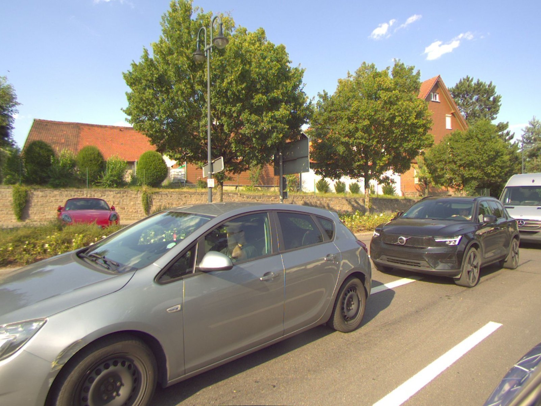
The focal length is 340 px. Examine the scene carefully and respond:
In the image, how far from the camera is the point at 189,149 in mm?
12966

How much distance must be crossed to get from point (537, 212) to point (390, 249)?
7.87m

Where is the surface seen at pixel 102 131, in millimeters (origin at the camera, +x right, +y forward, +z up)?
(-20547, 40076, 8412)

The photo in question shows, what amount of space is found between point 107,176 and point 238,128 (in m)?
12.6

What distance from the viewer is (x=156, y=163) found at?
2211 centimetres

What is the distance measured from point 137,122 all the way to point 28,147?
11618mm

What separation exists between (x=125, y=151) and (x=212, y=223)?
3866cm

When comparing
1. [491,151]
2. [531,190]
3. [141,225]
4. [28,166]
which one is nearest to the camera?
[141,225]

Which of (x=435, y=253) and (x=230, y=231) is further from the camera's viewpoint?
(x=435, y=253)

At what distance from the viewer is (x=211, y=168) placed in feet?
35.0

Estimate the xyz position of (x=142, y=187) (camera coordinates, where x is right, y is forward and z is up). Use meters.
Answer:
(-8.15, 21.05, 0.95)

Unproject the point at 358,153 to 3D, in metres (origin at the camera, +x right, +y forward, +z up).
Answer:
(5.11, 19.91, 2.79)

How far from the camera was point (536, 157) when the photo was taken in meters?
43.8

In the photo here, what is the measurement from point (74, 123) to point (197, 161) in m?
34.6

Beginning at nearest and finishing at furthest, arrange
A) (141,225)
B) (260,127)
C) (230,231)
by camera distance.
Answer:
(230,231) → (141,225) → (260,127)

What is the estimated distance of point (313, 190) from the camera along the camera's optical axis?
30.6 metres

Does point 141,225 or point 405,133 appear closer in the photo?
point 141,225

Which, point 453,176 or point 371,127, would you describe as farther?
point 453,176

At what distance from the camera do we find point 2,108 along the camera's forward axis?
19.7 metres

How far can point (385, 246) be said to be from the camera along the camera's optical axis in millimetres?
6610

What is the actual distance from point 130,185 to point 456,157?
22385 mm

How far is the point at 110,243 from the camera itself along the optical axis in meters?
3.44

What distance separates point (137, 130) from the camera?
1359 centimetres
